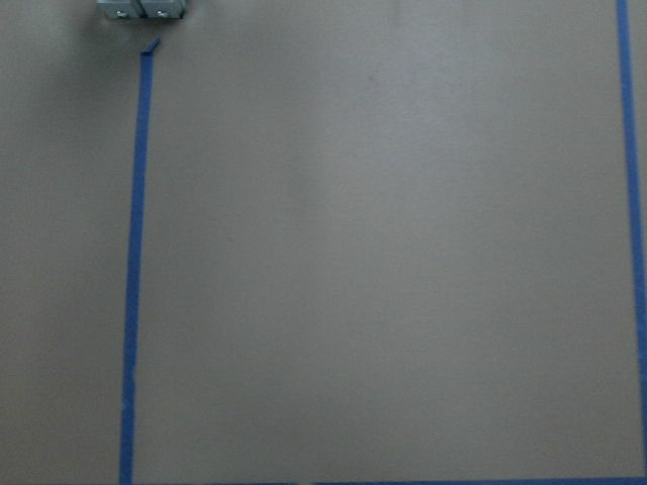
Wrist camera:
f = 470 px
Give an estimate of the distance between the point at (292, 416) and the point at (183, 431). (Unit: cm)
8.1 centimetres

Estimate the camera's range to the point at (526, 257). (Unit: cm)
37.0 centimetres

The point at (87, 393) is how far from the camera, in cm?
34.4 centimetres

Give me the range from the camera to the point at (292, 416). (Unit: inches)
13.6 inches

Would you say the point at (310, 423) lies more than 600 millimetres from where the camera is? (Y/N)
N

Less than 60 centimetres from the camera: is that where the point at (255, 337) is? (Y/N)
Y

